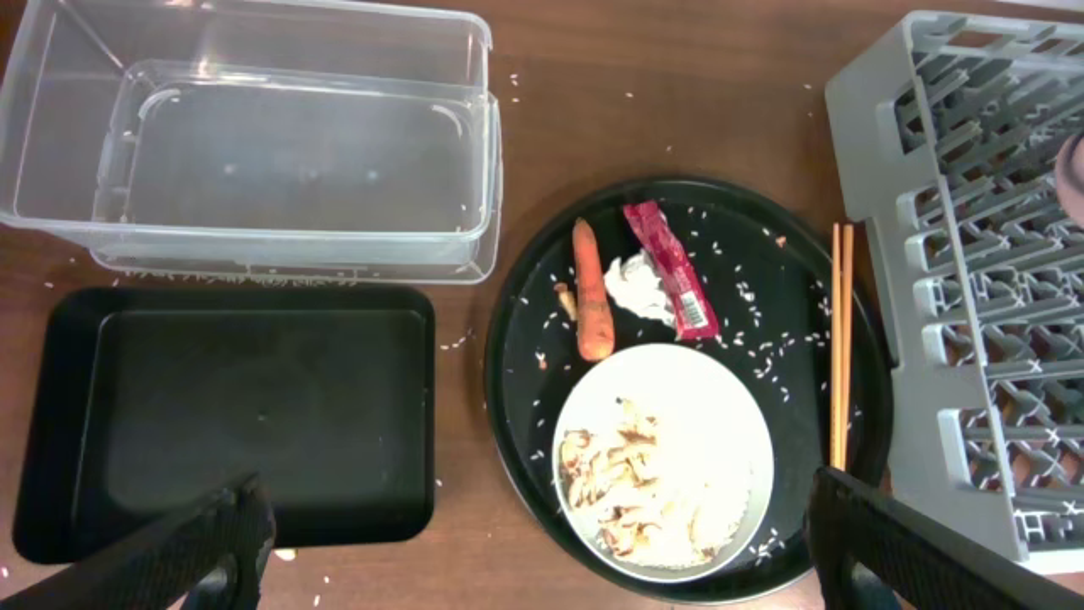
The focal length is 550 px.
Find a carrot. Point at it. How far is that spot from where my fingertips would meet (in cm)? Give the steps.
Where the fingertips would meet: pixel (537, 500), depth: about 9.5 cm
Carrot: pixel (597, 321), depth: about 45.4 cm
Ahead = object depth - fingertip depth = 45.4 - 9.5 = 35.9 cm
Right of the fingertips: about 4.5 cm
Down from the fingertips: about -2.1 cm
Straight-line distance = sqrt(ahead^2 + right^2 + down^2) = sqrt(35.9^2 + 4.5^2 + (-2.1)^2) = 36.2 cm
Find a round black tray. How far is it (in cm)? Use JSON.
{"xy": [724, 219], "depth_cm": 52.5}
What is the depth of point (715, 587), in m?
0.434
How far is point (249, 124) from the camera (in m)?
0.478
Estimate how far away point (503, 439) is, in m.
0.438
